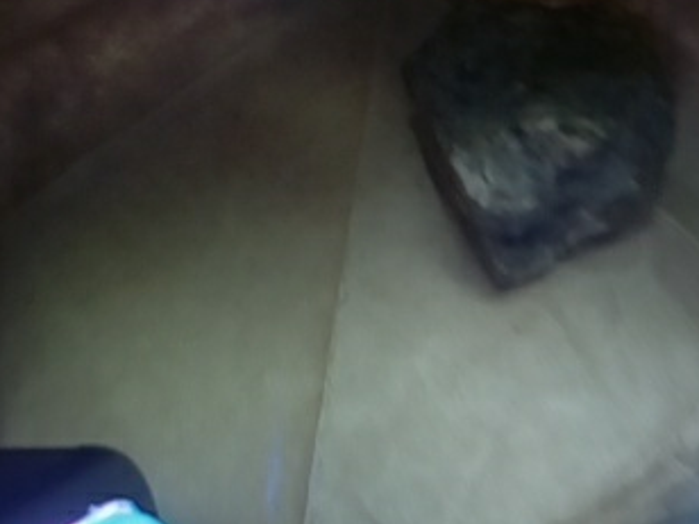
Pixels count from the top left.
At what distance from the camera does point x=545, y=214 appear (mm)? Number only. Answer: 93
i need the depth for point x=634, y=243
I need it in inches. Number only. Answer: 3.9
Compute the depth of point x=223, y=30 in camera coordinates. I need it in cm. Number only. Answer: 12.1
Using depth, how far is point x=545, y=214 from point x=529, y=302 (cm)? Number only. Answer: 1.3
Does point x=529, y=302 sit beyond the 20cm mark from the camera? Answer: No
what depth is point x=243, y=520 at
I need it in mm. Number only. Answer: 96
